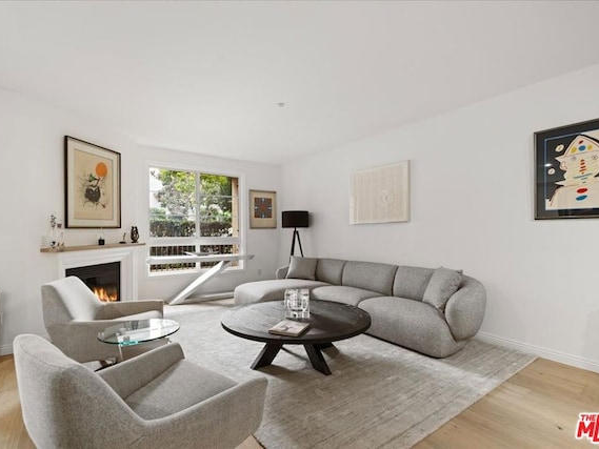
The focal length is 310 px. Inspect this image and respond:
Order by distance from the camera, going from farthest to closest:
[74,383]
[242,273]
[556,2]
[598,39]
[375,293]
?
[242,273], [375,293], [598,39], [556,2], [74,383]

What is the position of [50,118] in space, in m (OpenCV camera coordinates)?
(-2.74, -1.17, 3.35)

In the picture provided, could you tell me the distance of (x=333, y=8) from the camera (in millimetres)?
1946

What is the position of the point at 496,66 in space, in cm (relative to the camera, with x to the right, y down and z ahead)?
(167, -135, 273)

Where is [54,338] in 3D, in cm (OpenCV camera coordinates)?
(-179, 83, 222)

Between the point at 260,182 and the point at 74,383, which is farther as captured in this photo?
the point at 260,182

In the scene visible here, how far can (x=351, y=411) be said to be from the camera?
2.06 metres

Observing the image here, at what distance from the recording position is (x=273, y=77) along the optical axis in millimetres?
2794

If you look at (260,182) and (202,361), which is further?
(260,182)

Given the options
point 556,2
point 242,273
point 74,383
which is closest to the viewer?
point 74,383

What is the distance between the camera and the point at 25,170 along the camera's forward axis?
10.3 feet

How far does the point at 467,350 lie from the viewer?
124 inches

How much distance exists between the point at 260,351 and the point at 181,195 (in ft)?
11.6

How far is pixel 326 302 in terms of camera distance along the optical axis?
3.32 m

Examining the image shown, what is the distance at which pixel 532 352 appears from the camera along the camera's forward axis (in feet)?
10.1

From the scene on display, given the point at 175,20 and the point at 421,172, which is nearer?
the point at 175,20

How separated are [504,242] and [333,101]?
7.59 ft

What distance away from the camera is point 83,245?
372 centimetres

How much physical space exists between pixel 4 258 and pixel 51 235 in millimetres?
441

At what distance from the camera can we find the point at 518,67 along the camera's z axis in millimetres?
2758

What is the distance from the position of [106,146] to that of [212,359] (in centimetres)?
319

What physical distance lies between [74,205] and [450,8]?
4128mm

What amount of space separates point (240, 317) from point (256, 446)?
1.12 m
